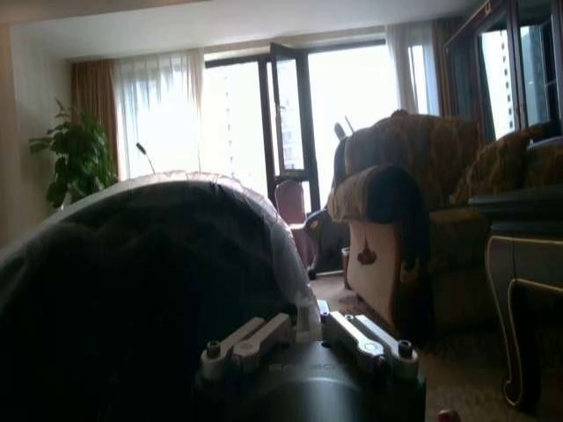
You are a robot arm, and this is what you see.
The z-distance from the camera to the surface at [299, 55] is 4.058m.
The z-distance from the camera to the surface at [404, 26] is 3.927m.
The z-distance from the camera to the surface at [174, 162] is 3.696m.
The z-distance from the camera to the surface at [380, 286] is 1.471m.
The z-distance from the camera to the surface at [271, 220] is 0.247m.
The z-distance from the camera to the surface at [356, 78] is 4.115m.
